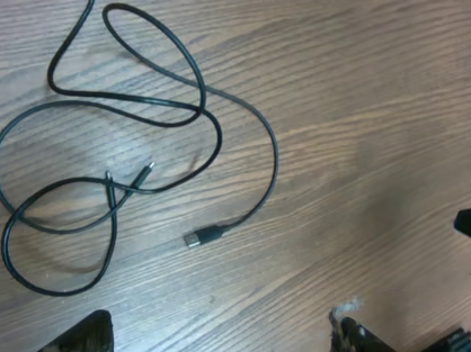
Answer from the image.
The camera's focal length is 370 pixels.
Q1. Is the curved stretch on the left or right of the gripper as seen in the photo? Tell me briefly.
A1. Going by the photo, left.

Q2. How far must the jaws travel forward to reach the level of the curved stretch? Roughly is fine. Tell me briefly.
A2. It's 0.26m.

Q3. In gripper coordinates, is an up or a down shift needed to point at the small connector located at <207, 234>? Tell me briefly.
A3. Go down.

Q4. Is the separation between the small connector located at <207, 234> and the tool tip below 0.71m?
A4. yes

